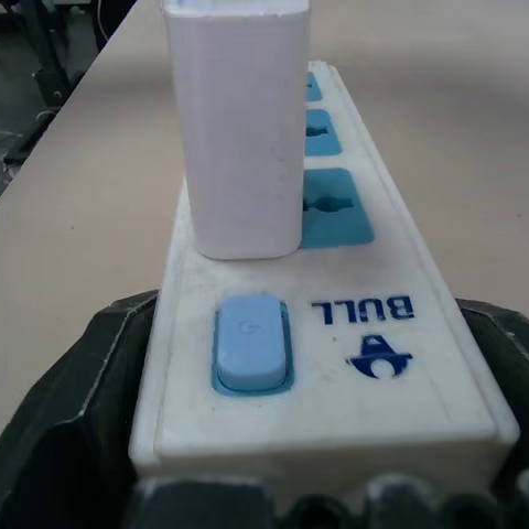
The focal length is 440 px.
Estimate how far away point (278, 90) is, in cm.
6.6
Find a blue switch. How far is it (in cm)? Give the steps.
Pixel: (251, 343)
Opposite edges: (214, 343), (287, 343)
Size in the image = 287 - 214 = 73 px
Actual size ≈ 1.1 cm
Distance = focal length × actual size / size in the image = 440 × 1.1 / 73 = 6.6 cm
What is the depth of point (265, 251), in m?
0.08
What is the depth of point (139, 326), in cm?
7.9
